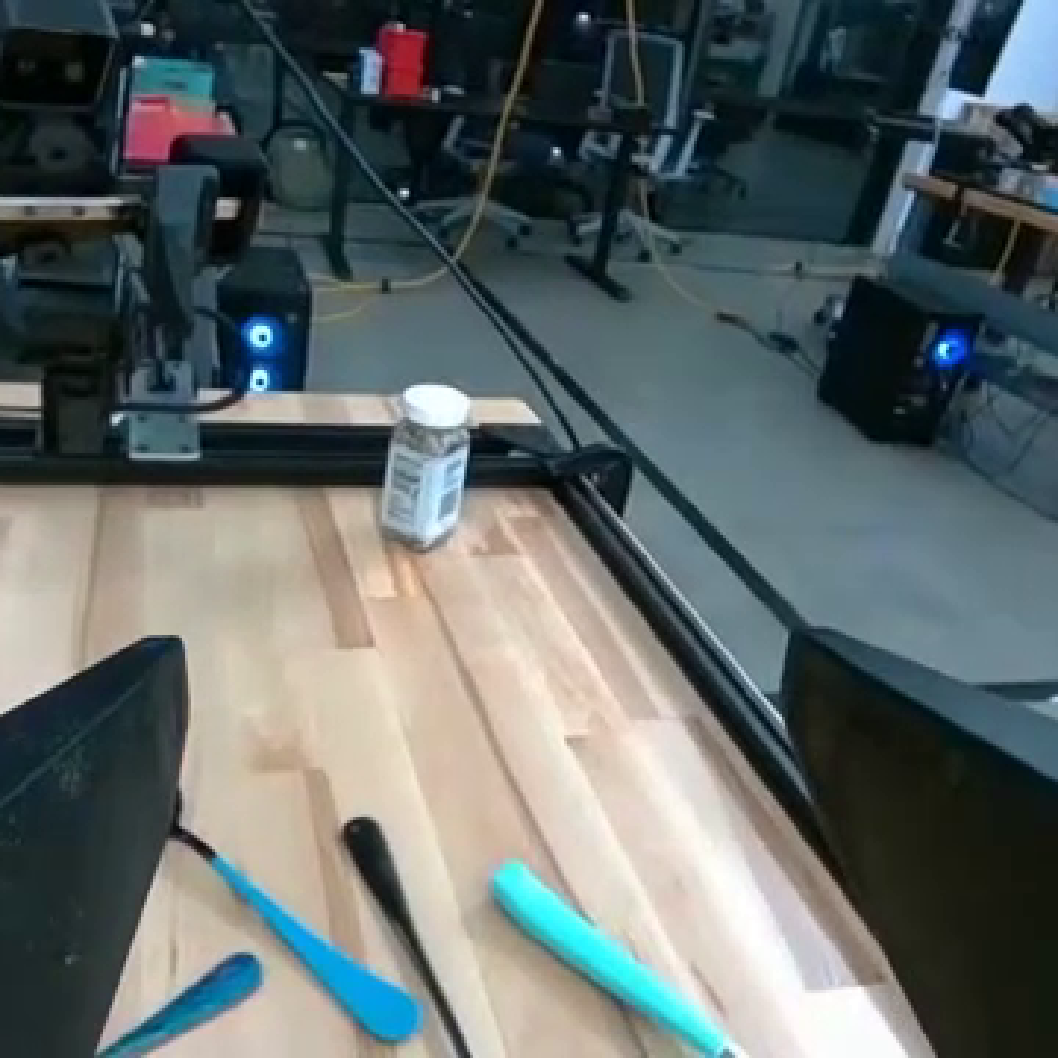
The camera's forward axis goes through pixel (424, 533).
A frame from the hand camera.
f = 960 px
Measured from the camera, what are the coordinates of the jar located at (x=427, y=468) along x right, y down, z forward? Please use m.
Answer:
[0.006, -0.037, 0.642]
